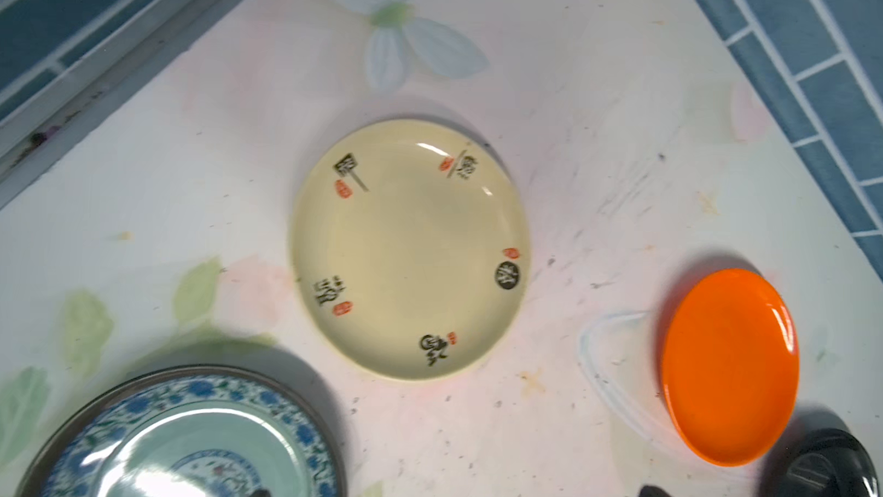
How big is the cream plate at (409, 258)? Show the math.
Physical size ≈ 16.0 cm
Edges: (383, 121), (437, 376)
Apparent size = sqrt((437 - 383)^2 + (376 - 121)^2) = 261 px
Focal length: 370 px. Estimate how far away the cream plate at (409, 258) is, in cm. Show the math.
Depth = focal length * physical size / apparent size = 370 * 16.0 / 261 = 22.7 cm
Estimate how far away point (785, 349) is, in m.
0.335
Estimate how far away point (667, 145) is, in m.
0.317
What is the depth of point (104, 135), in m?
0.202
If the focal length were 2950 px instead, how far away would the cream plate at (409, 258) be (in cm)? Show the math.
Depth = focal length * physical size / apparent size = 2950 * 16.0 / 261 = 180.8 cm
